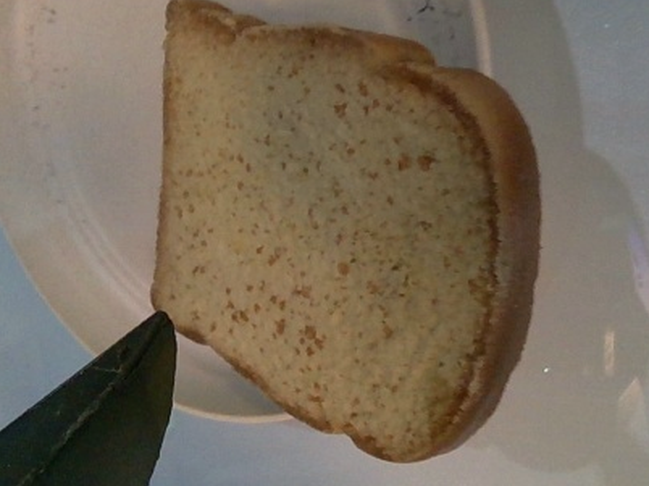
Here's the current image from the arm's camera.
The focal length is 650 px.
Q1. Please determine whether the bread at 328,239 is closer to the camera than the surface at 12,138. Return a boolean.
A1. True

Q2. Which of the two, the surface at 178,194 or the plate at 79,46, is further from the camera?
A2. plate at 79,46

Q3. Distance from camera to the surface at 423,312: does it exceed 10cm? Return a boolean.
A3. True

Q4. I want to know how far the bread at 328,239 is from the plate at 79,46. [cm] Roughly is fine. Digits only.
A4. 16

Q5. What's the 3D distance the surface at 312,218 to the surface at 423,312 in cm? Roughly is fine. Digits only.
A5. 4

